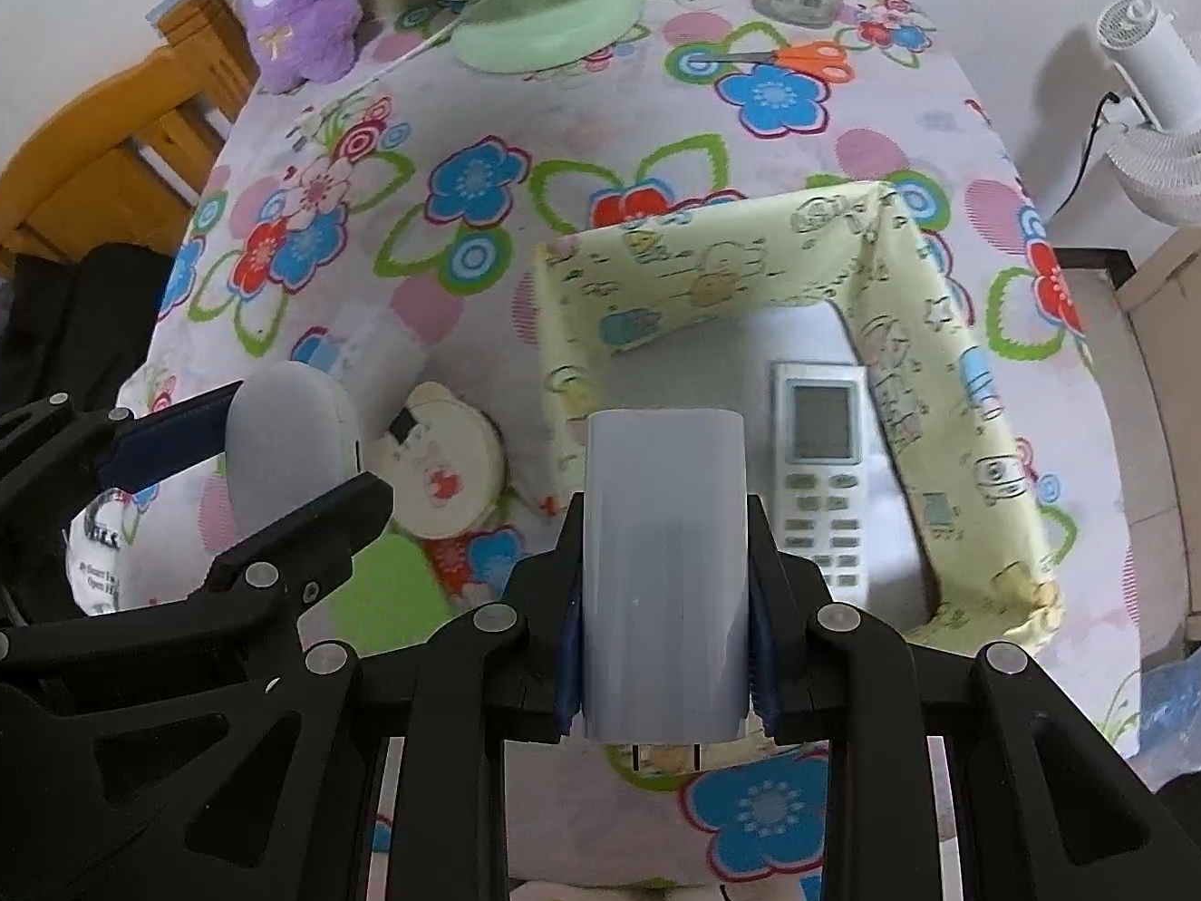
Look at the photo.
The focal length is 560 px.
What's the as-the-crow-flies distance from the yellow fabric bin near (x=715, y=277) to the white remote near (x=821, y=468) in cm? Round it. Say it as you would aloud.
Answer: Ten centimetres.
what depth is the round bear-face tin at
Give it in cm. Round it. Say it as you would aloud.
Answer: Twenty-seven centimetres.
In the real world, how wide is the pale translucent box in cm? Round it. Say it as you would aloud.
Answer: Three centimetres.
